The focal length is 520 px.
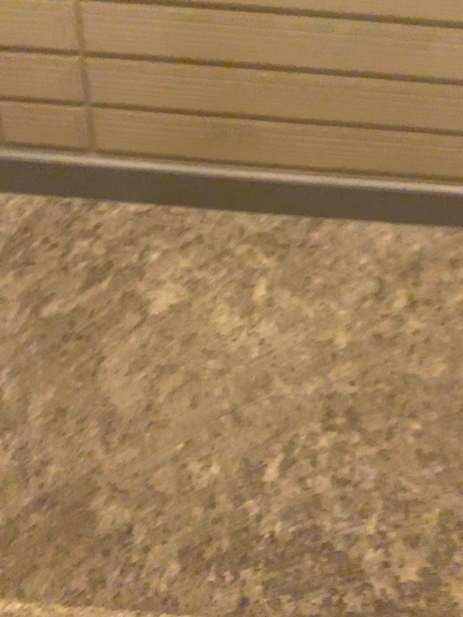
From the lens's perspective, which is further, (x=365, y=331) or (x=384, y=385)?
(x=365, y=331)

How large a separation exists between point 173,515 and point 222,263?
1.68 meters

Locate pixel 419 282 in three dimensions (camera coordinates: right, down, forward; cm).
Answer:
(115, -16, 320)

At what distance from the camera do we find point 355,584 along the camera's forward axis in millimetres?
1760

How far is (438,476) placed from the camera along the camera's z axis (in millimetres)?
2110

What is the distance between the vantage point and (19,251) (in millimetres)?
3194

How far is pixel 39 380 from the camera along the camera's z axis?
238 cm

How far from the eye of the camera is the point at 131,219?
357cm

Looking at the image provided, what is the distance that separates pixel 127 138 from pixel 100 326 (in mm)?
1421

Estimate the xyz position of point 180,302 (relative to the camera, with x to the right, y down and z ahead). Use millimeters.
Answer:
(-280, -34, 2900)

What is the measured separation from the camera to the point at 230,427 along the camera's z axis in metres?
2.24

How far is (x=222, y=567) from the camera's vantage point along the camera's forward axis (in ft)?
5.83

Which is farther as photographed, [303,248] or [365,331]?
[303,248]

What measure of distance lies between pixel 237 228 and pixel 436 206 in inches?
55.1

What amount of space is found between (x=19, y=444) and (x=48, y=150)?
2.16 metres

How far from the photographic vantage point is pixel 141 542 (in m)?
1.83

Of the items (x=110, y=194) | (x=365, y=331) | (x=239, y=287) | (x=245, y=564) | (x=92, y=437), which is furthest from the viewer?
(x=110, y=194)

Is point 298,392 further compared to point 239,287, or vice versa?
point 239,287

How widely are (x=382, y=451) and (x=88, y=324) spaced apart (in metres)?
1.56

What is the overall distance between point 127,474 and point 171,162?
86.2 inches

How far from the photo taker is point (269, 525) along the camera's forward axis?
1903 mm

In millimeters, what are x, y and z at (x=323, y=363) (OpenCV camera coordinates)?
(455, 273, 2584)

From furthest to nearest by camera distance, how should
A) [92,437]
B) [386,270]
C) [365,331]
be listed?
[386,270], [365,331], [92,437]
